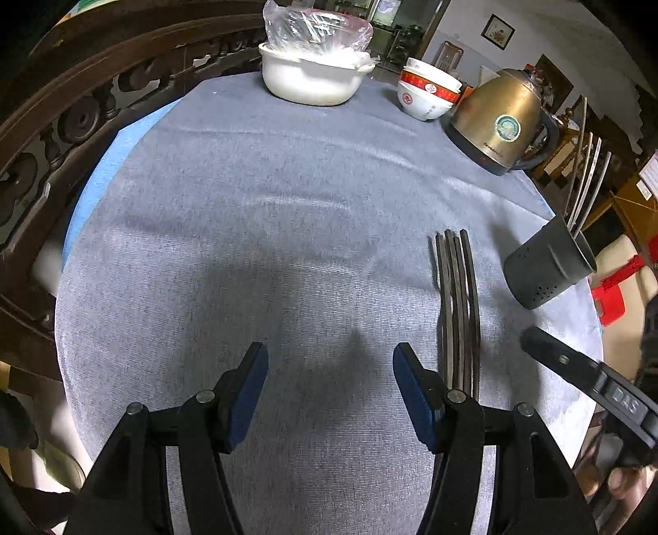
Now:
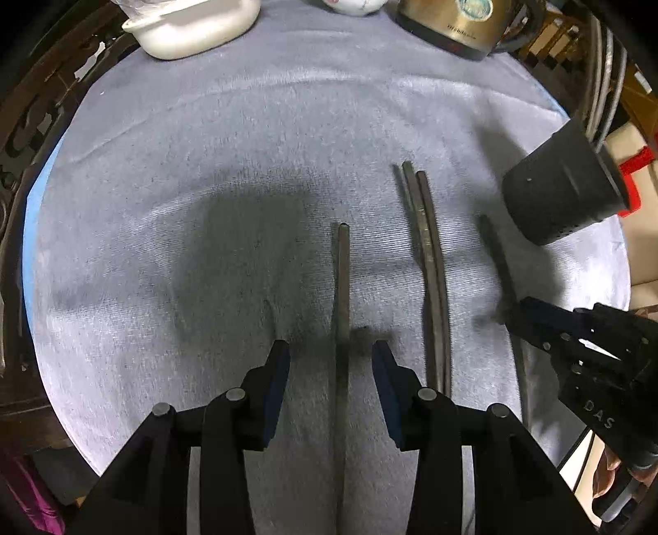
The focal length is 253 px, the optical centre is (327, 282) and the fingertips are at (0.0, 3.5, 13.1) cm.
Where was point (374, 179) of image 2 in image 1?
[423, 239]
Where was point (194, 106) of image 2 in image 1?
[305, 143]
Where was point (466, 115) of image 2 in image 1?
[486, 214]
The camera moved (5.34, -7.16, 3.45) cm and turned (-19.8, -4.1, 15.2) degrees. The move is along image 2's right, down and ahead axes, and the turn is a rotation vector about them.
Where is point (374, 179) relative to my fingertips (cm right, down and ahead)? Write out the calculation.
In image 1: (423, 239)
Lens distortion: small
Without the rotation = (423, 239) rotated by (19.8, 4.1, -15.2) degrees = (431, 104)
Shift in y = 104 - 179 = -75 px
Pixels from centre = 104 - 282 = -178 px
Depth = (focal length × move down - pixels from centre × move ahead) / shift = (253 × (-7.16) - (-178) × 3.45) / (-75) = (-1811.48 - (-614.1)) / (-75) = -1197.38 / (-75) = 16.0 cm
Right of the camera ≈ 3.2 cm
Down from the camera ≈ -7.0 cm
From the fingertips = (right, down, depth) - fingertips = (3.2, -7.0, 16.0) - (0.0, 3.5, 13.1) = (3.2, -10.5, 2.9) cm
If I closed now, would that point be between the fingertips? no
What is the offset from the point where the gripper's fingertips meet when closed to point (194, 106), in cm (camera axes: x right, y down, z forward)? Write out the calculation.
In image 1: (305, 143)
Lens distortion: too large to triangulate
Depth by eye ≈ 15.2 cm
Right of the camera ≈ -11.2 cm
Down from the camera ≈ -14.8 cm
From the fingertips = (right, down, depth) - fingertips = (-11.2, -14.8, 15.2) - (0.0, 3.5, 13.1) = (-11.2, -18.3, 2.1) cm
If I closed now, would that point be between the fingertips? no
